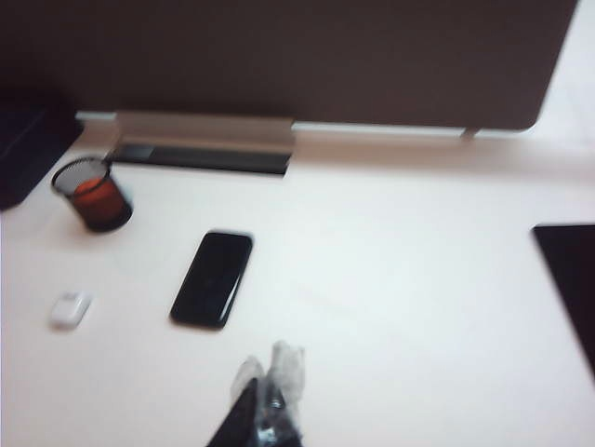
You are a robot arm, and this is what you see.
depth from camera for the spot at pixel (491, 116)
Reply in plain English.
The spot at pixel (491, 116) is at a depth of 28.2 inches.
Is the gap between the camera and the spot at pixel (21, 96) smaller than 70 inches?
Yep
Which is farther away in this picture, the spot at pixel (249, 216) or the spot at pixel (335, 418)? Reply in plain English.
Between the spot at pixel (335, 418) and the spot at pixel (249, 216), the one that lies farther from the camera is the spot at pixel (249, 216).
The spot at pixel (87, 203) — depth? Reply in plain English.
The distance from the camera to the spot at pixel (87, 203) is 26.1 inches.
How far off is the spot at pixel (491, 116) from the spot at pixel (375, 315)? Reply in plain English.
distance from the spot at pixel (375, 315) to the spot at pixel (491, 116) is roughly 16.0 inches
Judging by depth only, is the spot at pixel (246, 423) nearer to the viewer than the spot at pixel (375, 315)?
Yep
